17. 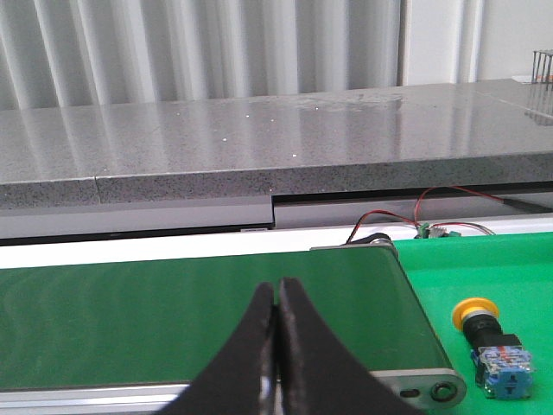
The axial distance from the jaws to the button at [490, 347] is 16.9 cm.
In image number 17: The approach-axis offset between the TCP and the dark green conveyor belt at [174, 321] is 16.8 cm.
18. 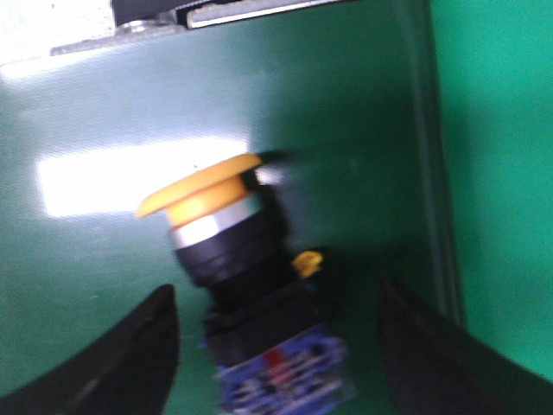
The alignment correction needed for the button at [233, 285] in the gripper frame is 1.5 cm to the left and 0.0 cm up.
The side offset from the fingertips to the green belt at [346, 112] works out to 2.2 cm to the right.
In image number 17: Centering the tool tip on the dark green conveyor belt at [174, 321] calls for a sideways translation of 7.9 cm to the left.
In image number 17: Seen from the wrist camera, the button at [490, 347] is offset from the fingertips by 16.0 cm to the right.
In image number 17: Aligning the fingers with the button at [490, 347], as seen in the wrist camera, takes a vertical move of 15.0 cm down.
